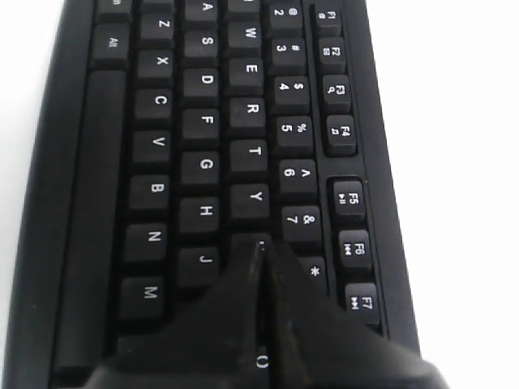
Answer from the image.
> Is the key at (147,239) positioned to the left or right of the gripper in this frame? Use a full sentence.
The key at (147,239) lies to the gripper's left.
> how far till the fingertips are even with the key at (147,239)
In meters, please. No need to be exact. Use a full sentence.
The forward offset of the key at (147,239) from the gripper's fingertips along the gripper's pointing direction is 0.03 meters.
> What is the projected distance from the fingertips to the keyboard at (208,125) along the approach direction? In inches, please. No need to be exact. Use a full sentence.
The forward offset of the keyboard at (208,125) from the gripper's fingertips along the gripper's pointing direction is 2 inches.
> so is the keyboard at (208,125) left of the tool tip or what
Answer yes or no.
Yes.
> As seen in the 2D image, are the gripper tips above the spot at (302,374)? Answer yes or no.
Yes.
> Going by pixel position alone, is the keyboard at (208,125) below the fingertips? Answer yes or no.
No.
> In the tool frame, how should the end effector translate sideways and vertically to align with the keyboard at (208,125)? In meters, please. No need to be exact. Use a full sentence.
To center the keyboard at (208,125) on the tool axis, the gripper moves 0.02 meters left and 0.04 meters up.
